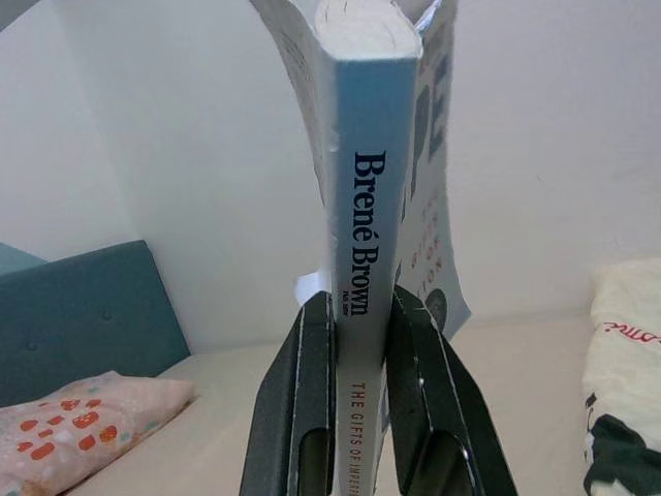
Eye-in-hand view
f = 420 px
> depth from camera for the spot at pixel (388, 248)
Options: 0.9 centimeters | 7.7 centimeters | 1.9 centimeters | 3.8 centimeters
7.7 centimeters
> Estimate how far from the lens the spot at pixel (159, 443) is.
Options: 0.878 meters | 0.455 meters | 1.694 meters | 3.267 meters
0.878 meters
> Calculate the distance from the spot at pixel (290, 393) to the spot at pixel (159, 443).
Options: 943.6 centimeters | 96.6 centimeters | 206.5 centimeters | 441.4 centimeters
96.6 centimeters
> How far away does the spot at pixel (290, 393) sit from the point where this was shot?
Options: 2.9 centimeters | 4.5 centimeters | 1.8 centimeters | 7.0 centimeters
7.0 centimeters
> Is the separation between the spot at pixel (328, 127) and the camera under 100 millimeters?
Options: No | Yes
Yes
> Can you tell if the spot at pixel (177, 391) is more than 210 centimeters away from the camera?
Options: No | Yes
No
